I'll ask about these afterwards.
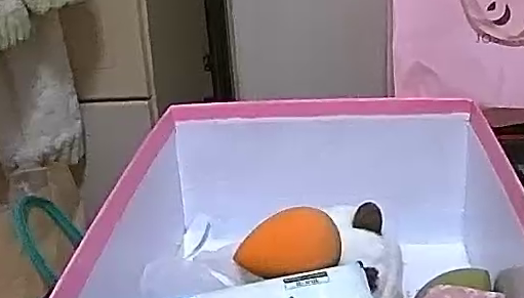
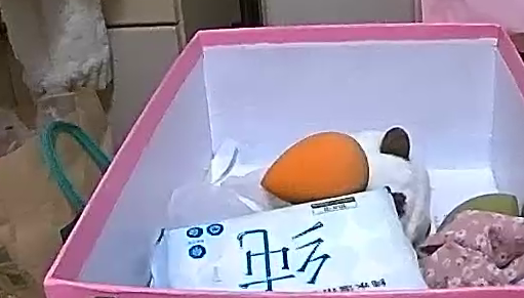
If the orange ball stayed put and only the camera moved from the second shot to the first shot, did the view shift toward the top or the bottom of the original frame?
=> The top.
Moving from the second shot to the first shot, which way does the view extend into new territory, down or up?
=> Up.
